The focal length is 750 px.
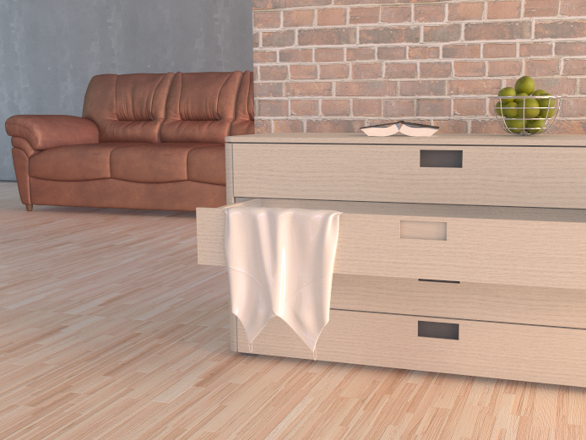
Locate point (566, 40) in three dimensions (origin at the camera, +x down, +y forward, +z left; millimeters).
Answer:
(-512, 2085, -777)

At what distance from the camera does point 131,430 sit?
1.64 m

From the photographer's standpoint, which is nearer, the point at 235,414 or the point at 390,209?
the point at 235,414

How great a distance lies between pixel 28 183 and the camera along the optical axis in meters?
5.21

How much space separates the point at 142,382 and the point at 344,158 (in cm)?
77

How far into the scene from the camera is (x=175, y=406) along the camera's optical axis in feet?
5.79

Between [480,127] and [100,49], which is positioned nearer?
[480,127]

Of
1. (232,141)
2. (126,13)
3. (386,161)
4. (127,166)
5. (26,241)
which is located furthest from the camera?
(126,13)

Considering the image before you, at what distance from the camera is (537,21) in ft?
6.91

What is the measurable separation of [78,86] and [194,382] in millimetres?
5623

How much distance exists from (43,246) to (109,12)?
352cm

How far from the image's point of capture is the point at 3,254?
3.70 metres

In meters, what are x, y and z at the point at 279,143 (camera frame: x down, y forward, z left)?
(-0.20, 1.96, 0.04)

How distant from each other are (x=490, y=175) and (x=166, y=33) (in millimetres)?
5320

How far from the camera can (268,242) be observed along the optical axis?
1.76 meters

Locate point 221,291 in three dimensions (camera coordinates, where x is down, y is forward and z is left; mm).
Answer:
(273, 2870, 269)

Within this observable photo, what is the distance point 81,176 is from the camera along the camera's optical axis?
5032mm

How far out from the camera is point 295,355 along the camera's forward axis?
2.03 m

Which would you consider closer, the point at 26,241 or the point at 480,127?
the point at 480,127

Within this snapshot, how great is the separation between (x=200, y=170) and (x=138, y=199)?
1.66 feet

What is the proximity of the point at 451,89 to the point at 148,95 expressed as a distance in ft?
12.3

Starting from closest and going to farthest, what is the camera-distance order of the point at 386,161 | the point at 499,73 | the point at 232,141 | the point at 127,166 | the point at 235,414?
the point at 235,414
the point at 386,161
the point at 232,141
the point at 499,73
the point at 127,166

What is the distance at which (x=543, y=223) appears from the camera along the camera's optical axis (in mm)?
1540
